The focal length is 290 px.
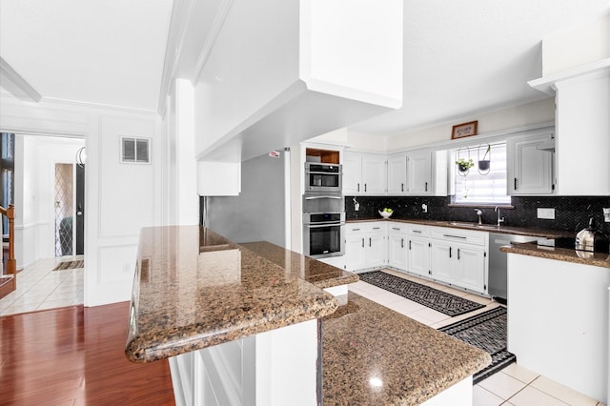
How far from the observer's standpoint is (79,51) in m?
2.21

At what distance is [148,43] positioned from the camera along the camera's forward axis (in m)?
2.10

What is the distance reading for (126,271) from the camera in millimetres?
3715

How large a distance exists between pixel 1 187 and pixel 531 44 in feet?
24.4

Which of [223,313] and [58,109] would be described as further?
[58,109]

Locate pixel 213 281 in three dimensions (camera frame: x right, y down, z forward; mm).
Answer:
(-180, 154, 562)

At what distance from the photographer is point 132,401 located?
190 cm

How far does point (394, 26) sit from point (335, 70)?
26 centimetres

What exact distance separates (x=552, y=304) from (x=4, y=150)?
7.67 meters

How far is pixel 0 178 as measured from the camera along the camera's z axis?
477cm

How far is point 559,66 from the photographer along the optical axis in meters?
2.15

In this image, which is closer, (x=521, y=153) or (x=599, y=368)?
(x=599, y=368)

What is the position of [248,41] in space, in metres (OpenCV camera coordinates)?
(-0.18, -0.52, 0.93)

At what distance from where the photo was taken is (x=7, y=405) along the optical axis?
1.82m

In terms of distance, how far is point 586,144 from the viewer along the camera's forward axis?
2.04 meters

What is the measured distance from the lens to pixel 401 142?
5.35 metres

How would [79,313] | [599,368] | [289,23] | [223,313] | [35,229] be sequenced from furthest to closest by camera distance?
[35,229] > [79,313] > [599,368] > [289,23] > [223,313]

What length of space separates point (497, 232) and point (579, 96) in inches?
76.9

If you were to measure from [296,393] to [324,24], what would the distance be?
0.73 metres

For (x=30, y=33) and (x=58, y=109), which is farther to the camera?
(x=58, y=109)

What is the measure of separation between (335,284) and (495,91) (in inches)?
133

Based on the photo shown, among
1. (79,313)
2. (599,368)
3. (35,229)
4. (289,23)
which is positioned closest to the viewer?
(289,23)

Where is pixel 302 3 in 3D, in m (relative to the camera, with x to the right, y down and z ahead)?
(-0.01, -0.42, 0.60)
